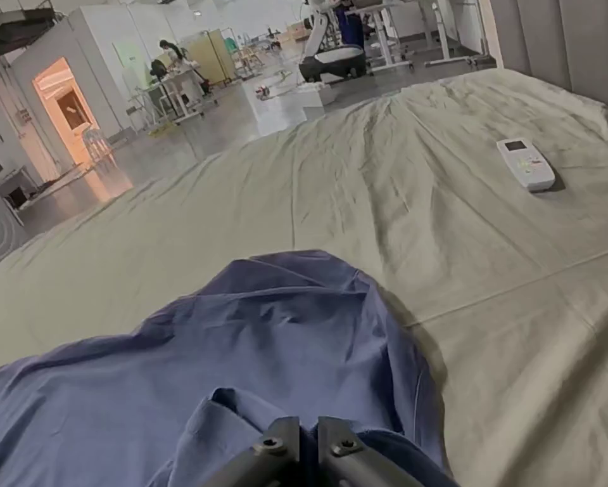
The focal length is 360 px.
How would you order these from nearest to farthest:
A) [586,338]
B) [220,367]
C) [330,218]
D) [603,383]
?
[603,383], [586,338], [220,367], [330,218]

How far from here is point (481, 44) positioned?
284.3cm

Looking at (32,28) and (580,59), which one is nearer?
(580,59)

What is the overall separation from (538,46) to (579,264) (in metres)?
0.631

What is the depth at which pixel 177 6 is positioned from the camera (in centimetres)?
602.0

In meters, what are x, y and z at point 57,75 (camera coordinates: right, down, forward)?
(-4.997, -3.508, 5.725)

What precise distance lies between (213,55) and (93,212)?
6385 mm

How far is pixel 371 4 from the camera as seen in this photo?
3.203 metres

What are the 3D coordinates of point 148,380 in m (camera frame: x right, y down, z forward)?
(-0.163, 0.140, 0.334)

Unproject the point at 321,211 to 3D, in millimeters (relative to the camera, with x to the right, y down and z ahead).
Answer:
(25, -45, 507)

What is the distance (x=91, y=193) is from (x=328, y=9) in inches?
137.14

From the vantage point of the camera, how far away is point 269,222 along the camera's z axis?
0.536 m

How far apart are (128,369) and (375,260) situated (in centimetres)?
30.2

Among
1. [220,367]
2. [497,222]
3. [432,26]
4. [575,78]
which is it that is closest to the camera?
[220,367]

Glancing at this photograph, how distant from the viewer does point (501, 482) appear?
16.6cm

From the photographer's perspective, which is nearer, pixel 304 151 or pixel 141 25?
pixel 304 151

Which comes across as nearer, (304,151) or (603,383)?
(603,383)

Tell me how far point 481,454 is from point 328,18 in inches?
161.00

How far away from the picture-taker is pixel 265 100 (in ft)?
14.187

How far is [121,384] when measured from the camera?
34.1cm

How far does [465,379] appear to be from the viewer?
238mm

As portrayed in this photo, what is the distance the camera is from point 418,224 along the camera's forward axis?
0.408 metres

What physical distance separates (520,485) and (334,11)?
426.1cm
